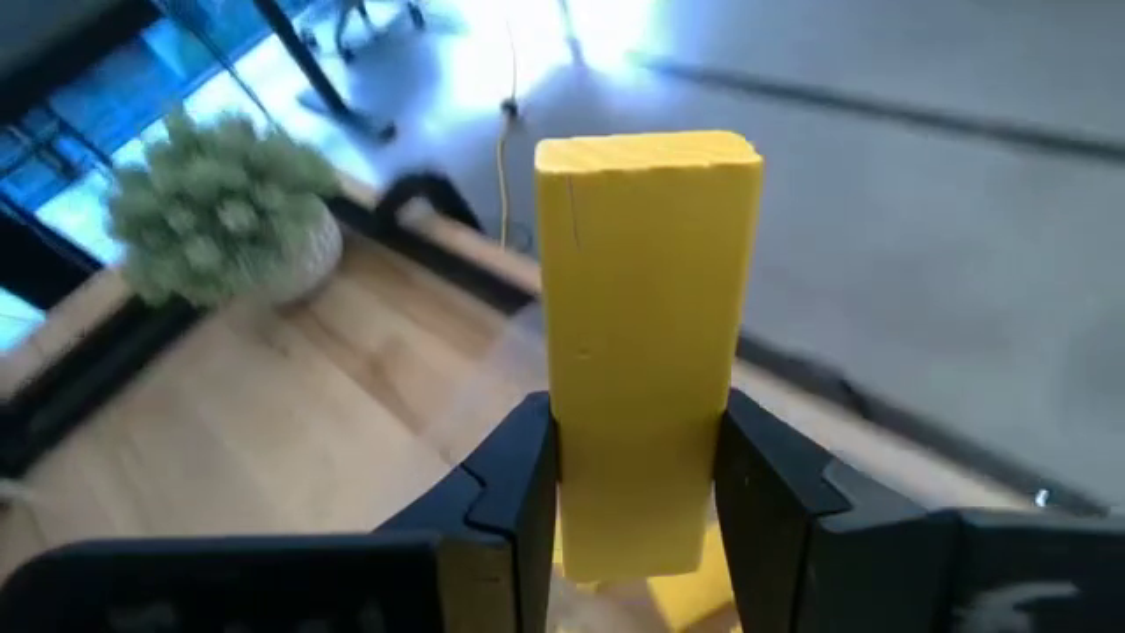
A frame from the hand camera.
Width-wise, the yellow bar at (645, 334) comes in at 2.9 cm.
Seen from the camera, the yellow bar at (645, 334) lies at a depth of 8.8 cm.
